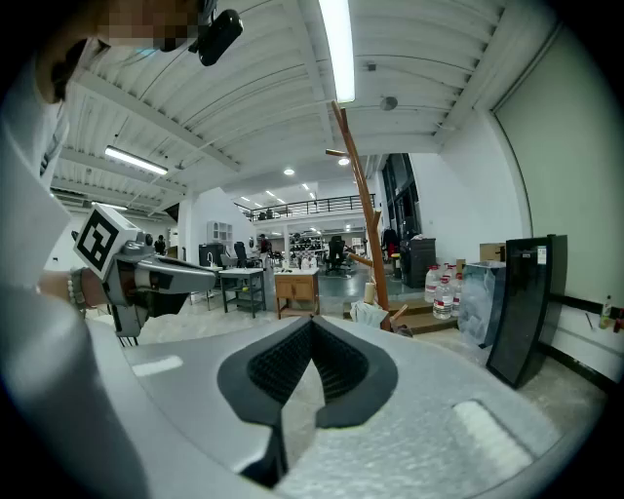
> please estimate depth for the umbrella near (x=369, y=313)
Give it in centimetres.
About 41.8 cm.
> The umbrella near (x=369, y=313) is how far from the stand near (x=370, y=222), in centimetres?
About 28.5 cm.
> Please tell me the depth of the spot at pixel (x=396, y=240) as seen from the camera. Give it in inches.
About 197.6 in.
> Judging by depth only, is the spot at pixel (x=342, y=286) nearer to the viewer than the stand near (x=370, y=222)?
No.
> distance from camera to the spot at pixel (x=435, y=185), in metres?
About 2.194 m.
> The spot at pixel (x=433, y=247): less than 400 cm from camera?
Yes.
